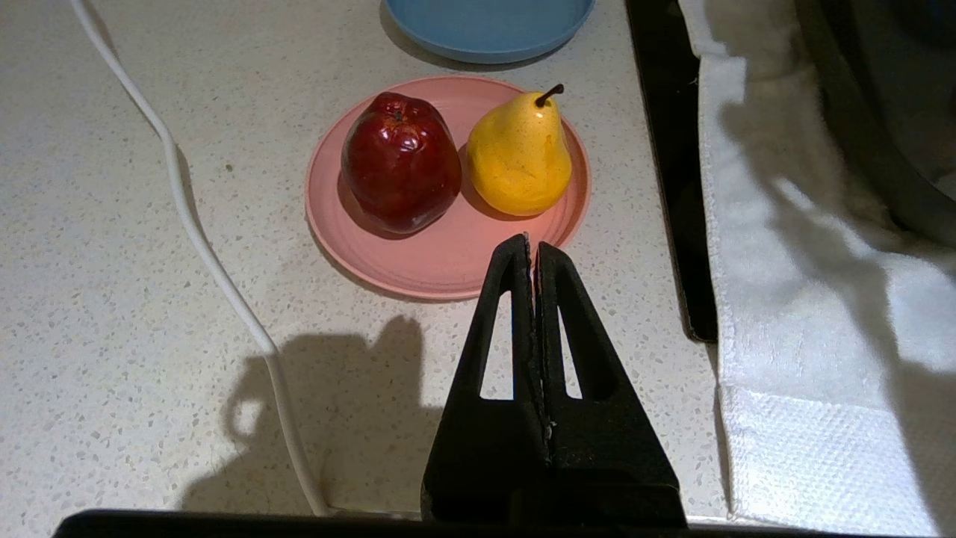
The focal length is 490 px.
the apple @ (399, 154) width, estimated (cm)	6.5
